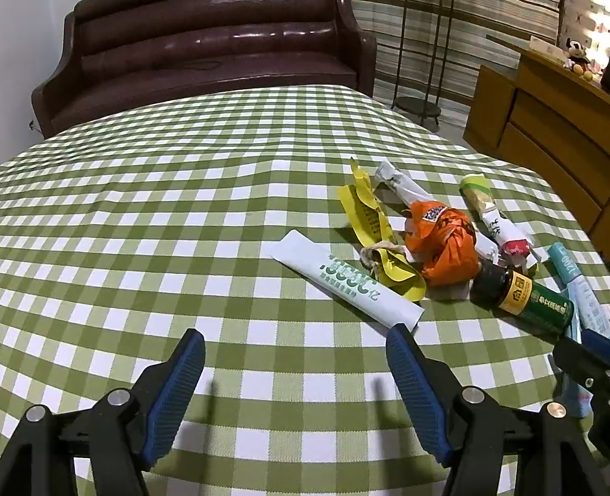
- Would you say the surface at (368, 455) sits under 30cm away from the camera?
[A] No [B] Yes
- [B] Yes
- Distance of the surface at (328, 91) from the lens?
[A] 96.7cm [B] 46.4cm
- [B] 46.4cm
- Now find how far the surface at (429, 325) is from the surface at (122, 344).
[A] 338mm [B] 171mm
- [B] 171mm
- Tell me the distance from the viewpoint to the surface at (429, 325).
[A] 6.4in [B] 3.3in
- [A] 6.4in
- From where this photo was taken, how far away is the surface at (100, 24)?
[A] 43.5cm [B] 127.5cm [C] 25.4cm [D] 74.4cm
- [B] 127.5cm
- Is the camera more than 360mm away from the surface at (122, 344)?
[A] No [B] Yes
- [A] No
